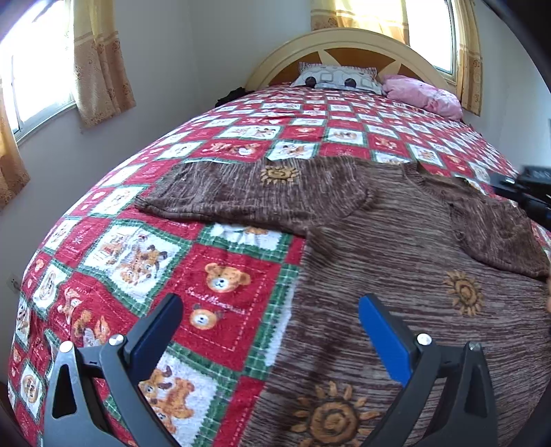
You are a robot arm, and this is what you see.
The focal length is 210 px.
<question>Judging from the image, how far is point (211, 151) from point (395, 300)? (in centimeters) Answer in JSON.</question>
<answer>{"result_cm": 40}</answer>
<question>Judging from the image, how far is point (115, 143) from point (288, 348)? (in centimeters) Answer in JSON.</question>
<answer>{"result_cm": 145}</answer>
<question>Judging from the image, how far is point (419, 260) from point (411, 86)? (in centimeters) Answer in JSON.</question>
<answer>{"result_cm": 142}</answer>
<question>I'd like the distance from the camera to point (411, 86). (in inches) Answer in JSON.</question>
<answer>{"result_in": 34}</answer>
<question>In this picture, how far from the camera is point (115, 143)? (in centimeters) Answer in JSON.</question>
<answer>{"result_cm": 98}</answer>
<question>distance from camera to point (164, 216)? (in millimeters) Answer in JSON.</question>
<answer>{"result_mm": 238}</answer>
